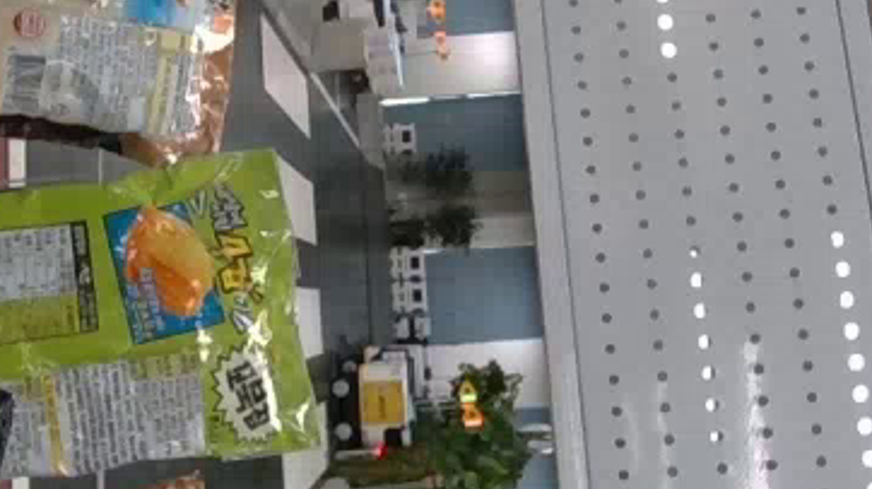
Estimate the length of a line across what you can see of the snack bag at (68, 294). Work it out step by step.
Real span ~ 14.5 cm
Endpoints: (55, 185), (90, 470)
Span in pixels = sqrt((90 - 55)**2 + (470 - 185)**2) = 287 px
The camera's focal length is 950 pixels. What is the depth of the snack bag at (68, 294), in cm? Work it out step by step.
Distance from the camera = focal length * real span / span in pixels = 950 * 14.5 / 287 = 48.0 cm
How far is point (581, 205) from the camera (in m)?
0.514
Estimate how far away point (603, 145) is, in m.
0.520
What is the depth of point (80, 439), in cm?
47.6
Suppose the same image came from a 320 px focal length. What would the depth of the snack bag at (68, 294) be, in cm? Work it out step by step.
Distance from the camera = focal length * real span / span in pixels = 320 * 14.5 / 287 = 16.2 cm
